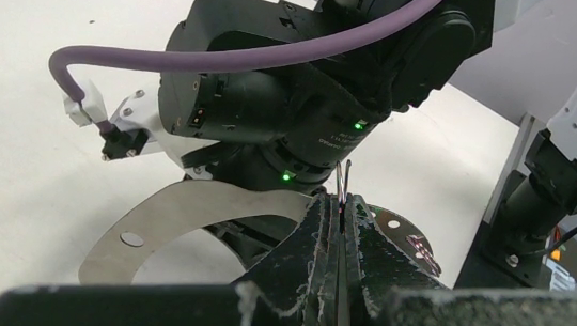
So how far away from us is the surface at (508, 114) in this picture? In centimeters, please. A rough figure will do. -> 80 cm
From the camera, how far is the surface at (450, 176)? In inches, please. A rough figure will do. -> 23 in
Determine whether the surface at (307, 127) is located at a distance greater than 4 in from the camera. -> Yes
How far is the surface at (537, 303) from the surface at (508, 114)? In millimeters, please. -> 865 mm
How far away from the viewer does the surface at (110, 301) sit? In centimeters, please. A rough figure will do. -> 4 cm
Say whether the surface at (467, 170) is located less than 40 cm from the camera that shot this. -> No
